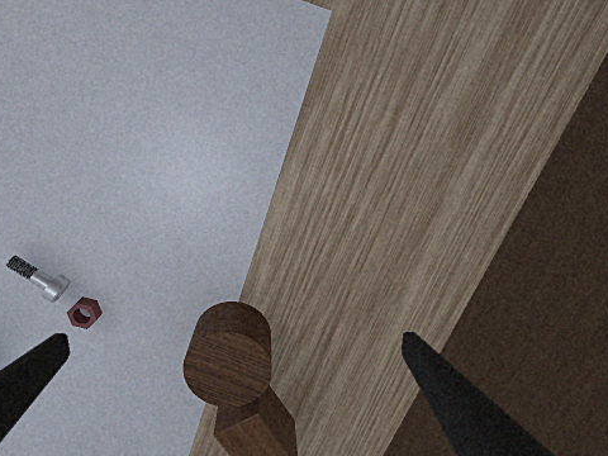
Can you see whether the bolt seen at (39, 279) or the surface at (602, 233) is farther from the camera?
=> the surface at (602, 233)
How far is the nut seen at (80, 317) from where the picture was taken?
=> 26.5 cm
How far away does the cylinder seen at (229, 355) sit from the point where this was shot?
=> 24.2 cm
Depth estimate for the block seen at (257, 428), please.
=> 25.9 cm
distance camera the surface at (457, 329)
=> 127.2 cm
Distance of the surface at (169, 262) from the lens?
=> 26.3 cm
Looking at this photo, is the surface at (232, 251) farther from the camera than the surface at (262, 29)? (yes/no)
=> yes
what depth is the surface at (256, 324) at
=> 26.0 cm
